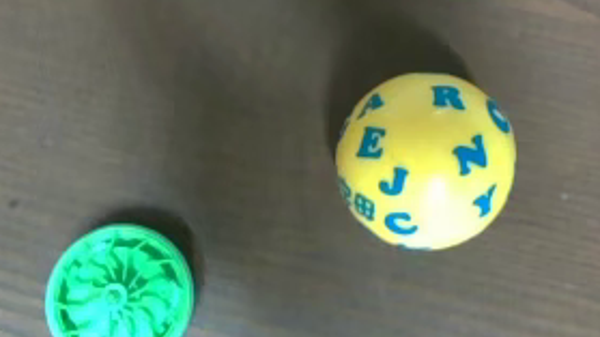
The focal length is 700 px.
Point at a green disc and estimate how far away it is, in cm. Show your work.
Location: (119, 295)
Edge pixels: (55, 267), (184, 331)
Size in pixels = √((184 − 55)² + (331 − 267)²) = 144 px
Real size ≈ 5.2 cm
Depth = focal length × real size ÷ size in pixels = 700 × 5.2 ÷ 144 = 25.3 cm
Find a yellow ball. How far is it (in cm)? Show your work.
Location: (424, 147)
Edge pixels: (336, 162), (515, 162)
Size in pixels = 515 − 336 = 179 px
Real size ≈ 6.2 cm
Depth = focal length × real size ÷ size in pixels = 700 × 6.2 ÷ 179 = 24.2 cm
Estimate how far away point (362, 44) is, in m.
0.308
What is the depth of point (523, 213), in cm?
29.7
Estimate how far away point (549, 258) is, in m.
0.293
